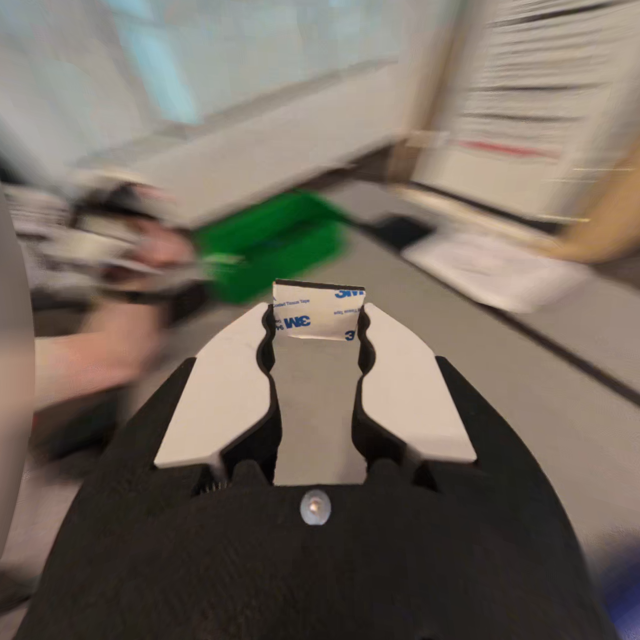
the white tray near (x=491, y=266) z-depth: 48.3 centimeters.
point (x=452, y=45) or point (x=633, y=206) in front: Point (x=633, y=206).
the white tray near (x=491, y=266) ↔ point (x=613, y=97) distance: 26.2 centimeters.
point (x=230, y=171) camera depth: 264.3 centimeters.
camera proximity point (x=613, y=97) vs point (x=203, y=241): Point (x=613, y=97).
